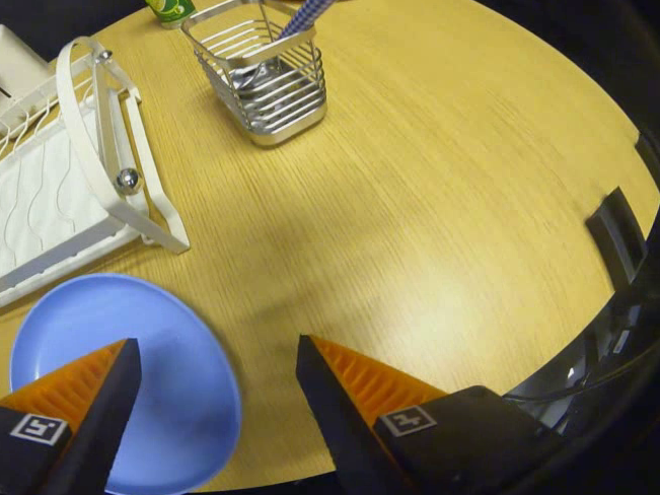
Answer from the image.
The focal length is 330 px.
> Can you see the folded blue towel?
no
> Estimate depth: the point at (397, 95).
about 253 mm
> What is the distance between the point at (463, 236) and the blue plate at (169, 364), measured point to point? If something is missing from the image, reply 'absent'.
about 206 mm
